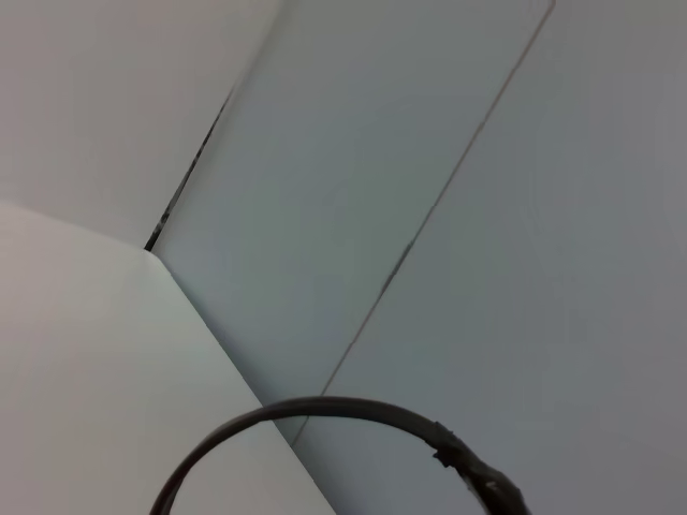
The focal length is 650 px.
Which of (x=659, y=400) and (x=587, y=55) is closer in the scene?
(x=659, y=400)

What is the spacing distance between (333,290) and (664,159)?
29.7 cm

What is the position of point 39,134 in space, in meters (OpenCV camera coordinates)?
(-0.343, -0.137, 0.723)

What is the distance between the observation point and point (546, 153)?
47.9 cm

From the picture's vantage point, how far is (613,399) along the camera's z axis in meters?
0.388

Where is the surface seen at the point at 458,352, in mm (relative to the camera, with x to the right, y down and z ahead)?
(80, 69, 480)

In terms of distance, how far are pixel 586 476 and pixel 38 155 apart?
645mm

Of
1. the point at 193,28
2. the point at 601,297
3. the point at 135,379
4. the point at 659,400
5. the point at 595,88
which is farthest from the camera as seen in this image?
the point at 193,28

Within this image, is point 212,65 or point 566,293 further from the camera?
point 212,65

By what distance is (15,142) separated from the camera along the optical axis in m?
0.714

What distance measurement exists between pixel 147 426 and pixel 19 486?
12.5cm

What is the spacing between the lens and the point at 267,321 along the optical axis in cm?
65.2

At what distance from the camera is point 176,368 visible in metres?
0.577

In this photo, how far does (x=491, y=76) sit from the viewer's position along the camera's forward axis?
0.541m

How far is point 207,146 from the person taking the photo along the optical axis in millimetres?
830

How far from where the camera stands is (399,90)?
0.615 m

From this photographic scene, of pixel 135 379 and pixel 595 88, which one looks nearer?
pixel 595 88

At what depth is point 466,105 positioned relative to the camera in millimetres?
550

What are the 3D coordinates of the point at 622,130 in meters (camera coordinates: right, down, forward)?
(0.182, -0.087, 0.441)

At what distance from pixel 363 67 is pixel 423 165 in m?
0.159

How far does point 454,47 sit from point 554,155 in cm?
16.5

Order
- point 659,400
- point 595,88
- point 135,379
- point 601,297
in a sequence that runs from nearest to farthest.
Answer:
1. point 659,400
2. point 601,297
3. point 595,88
4. point 135,379

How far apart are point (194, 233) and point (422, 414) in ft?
1.385
